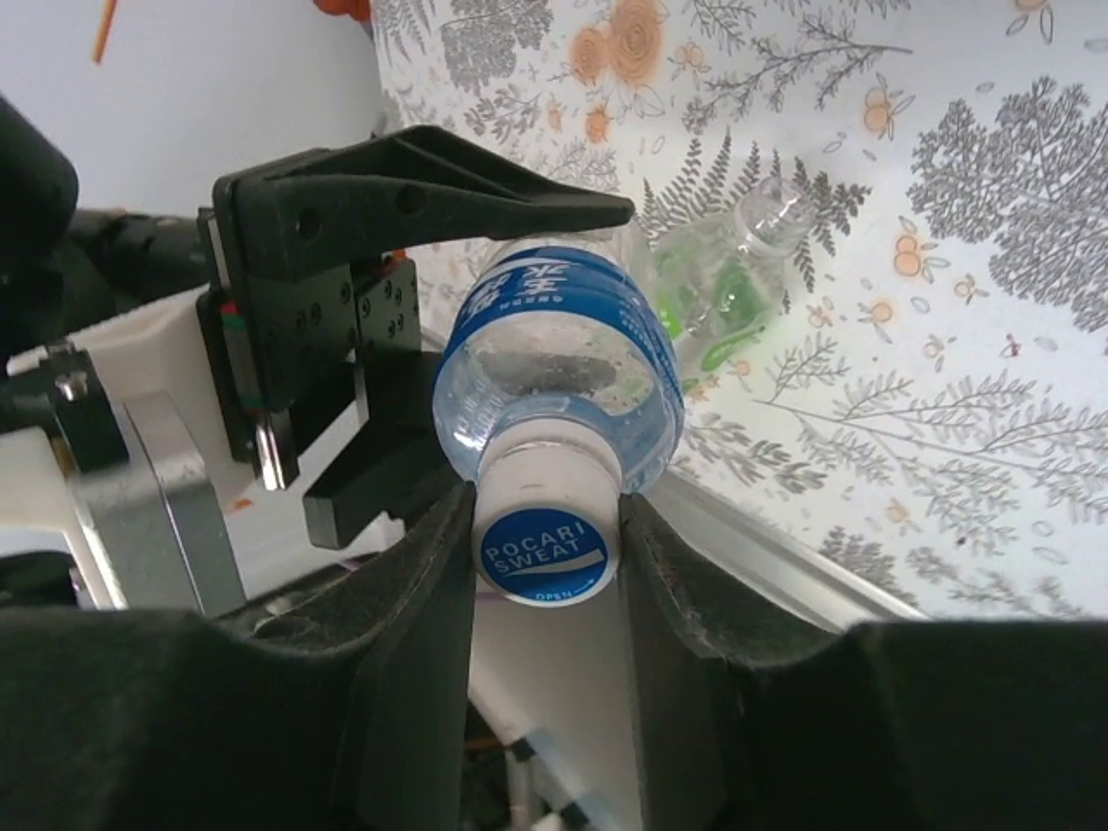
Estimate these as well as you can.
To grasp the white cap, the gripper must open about 2.7 cm.
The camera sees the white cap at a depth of 12.9 cm.
